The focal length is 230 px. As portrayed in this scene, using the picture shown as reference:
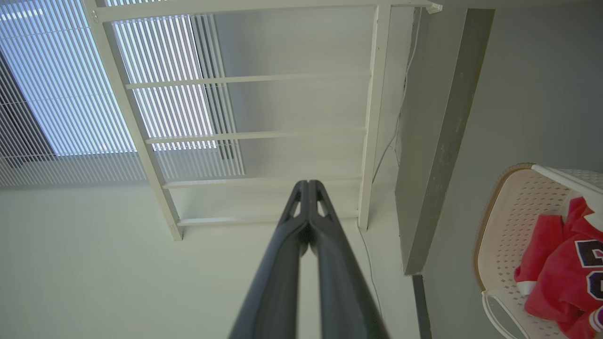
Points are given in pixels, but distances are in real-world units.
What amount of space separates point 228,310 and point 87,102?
113.9cm

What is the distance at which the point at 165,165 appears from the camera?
1049 millimetres

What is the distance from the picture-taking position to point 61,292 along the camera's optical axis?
3.316ft

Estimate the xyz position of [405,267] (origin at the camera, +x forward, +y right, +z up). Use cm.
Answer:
(100.2, 45.7, -43.6)

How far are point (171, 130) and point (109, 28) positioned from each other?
1.247 ft

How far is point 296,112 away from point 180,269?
0.899 metres

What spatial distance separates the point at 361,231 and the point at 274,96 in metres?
0.736

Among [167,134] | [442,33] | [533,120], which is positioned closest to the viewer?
[533,120]

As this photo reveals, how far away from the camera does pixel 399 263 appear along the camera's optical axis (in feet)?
3.378

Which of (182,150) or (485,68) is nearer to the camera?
(485,68)

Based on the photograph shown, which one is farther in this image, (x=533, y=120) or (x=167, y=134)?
(x=167, y=134)

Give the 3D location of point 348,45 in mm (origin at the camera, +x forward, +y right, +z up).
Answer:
(942, 195, 506)

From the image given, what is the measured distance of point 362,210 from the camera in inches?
40.04

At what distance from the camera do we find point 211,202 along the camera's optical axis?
111.1cm

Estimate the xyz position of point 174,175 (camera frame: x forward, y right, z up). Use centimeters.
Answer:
(107.2, -59.6, -3.5)

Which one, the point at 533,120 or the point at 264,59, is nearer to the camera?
the point at 533,120

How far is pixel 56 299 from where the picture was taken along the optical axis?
1000 mm

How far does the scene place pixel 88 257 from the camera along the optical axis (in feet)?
3.485

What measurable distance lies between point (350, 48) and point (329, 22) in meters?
0.131

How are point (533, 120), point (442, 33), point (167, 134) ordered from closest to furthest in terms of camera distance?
point (533, 120)
point (442, 33)
point (167, 134)

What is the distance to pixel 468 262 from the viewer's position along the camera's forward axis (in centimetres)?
70.5

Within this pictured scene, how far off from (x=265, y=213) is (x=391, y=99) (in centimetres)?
77.3

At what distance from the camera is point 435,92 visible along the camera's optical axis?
28.39 inches
